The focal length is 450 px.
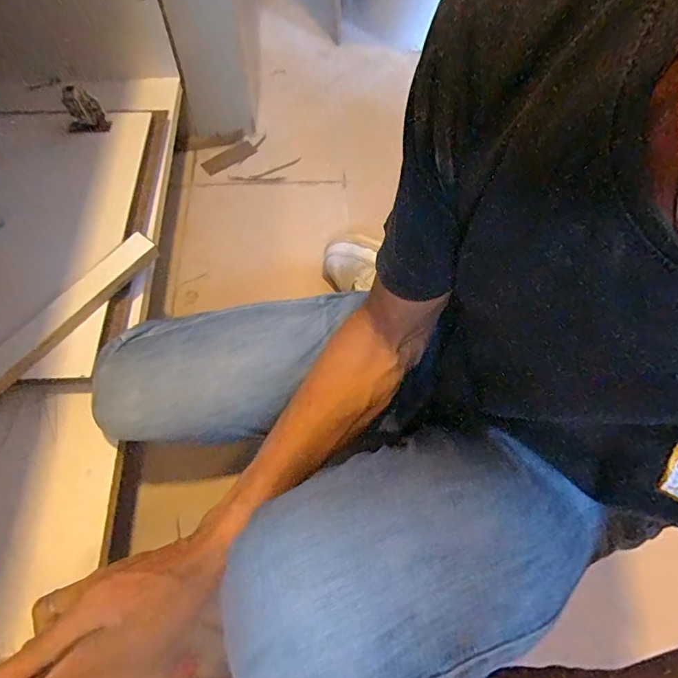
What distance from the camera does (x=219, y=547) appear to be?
0.346m

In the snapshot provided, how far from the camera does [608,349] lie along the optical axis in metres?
0.296

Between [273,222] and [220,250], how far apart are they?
11.8 cm

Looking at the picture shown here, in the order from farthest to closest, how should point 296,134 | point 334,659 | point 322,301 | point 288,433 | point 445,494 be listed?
point 296,134, point 322,301, point 288,433, point 445,494, point 334,659

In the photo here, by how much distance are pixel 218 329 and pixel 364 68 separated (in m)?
0.883

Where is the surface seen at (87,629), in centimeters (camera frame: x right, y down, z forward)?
(-17.3, 19.8, 31.3)

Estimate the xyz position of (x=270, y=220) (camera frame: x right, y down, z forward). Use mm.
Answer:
(-130, -225, 834)

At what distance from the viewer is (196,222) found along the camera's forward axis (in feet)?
2.635

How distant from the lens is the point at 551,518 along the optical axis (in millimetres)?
297

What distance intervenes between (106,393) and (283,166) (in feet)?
2.080

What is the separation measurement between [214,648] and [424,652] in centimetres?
17.5

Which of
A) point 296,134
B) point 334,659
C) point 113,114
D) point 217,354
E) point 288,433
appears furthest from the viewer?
point 296,134

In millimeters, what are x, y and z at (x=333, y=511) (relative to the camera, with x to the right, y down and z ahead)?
(-3, 83, 223)

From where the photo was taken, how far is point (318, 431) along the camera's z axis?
0.391 meters

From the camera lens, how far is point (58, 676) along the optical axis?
0.289 meters

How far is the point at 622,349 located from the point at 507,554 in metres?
0.145

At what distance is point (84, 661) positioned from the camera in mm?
297

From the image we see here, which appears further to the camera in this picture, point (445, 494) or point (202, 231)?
point (202, 231)

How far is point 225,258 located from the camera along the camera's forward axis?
2.584 ft

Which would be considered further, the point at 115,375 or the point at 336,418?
the point at 115,375

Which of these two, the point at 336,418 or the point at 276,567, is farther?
the point at 336,418

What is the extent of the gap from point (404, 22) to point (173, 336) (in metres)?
0.983

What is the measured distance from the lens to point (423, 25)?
1051 mm
